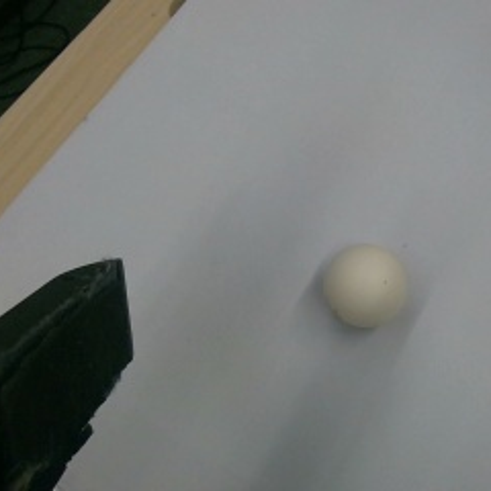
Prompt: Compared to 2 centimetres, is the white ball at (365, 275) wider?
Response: yes

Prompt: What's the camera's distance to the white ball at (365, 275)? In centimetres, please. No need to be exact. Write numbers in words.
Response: twenty centimetres

